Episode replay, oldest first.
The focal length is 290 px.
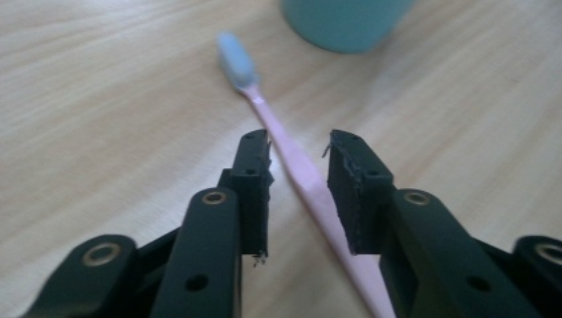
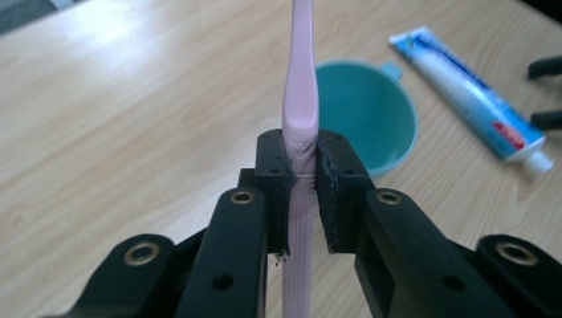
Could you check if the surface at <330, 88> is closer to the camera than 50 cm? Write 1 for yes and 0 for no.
1
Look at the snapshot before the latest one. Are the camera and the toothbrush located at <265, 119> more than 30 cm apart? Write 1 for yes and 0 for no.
0
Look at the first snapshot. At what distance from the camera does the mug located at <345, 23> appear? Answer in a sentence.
Along the camera's viewing axis, the mug located at <345, 23> is 14.4 cm out.
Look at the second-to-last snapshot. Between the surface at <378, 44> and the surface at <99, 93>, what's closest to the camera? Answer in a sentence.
Looking at the surface at <378, 44> and the surface at <99, 93>, the camera sits closer to the surface at <99, 93>.
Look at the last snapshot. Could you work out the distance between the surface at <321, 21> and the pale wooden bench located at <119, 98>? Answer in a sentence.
The actual distance between the surface at <321, 21> and the pale wooden bench located at <119, 98> is close to 25.0 cm.
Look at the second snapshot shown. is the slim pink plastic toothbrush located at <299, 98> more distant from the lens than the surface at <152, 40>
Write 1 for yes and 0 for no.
0
